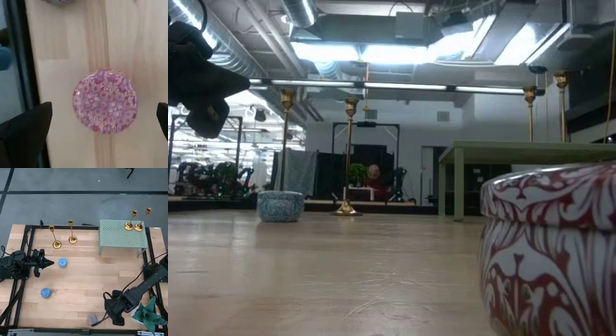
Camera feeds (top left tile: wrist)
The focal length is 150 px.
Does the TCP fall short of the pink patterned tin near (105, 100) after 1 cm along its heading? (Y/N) Y.
